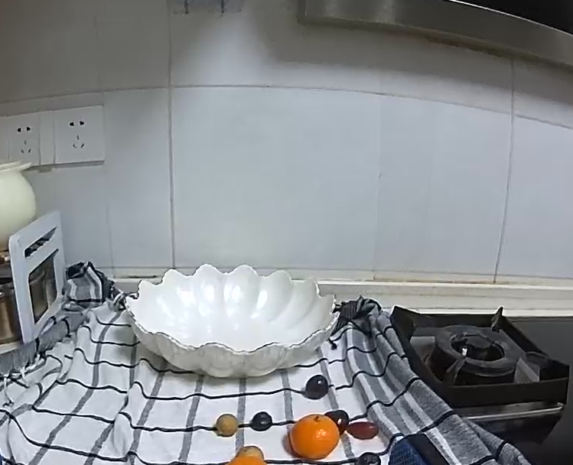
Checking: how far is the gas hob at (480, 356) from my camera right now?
55.3 centimetres
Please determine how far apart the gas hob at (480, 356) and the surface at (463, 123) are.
40.0 centimetres
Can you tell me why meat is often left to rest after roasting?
Resting helps the meat keep its juices when it is cut.
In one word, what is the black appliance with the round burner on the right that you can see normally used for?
Cooking
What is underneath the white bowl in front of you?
A checked cloth
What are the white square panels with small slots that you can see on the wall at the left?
Electrical sockets
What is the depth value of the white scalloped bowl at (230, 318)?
69.8 centimetres
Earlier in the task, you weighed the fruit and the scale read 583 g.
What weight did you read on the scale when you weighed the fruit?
583 g
